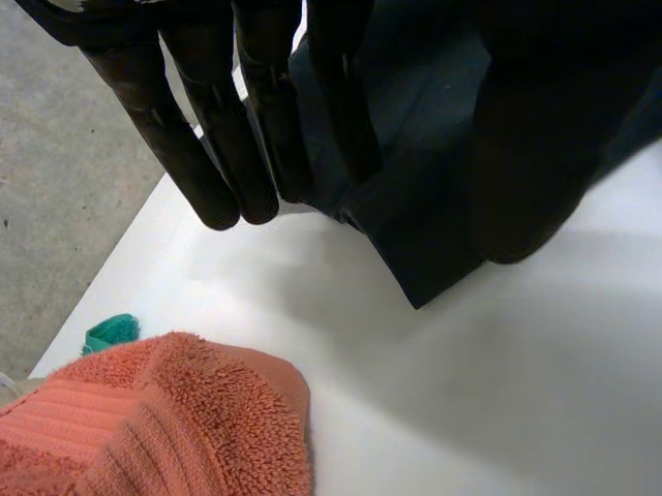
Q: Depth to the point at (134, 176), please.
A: 489 mm
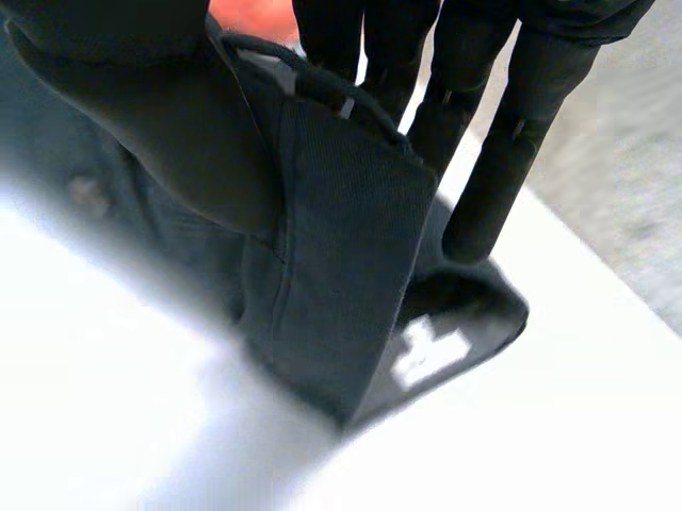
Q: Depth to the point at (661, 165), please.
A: 546 mm
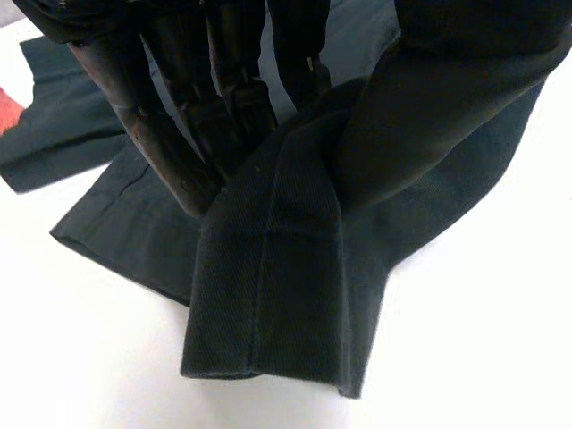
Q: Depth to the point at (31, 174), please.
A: 271 mm
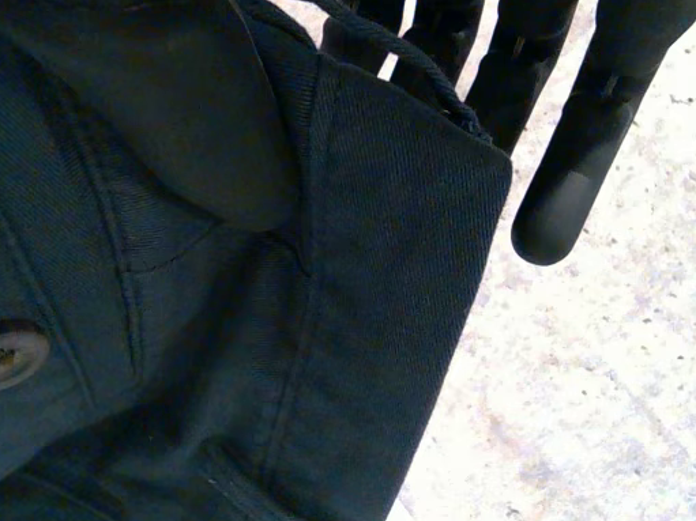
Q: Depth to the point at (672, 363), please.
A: 571 mm
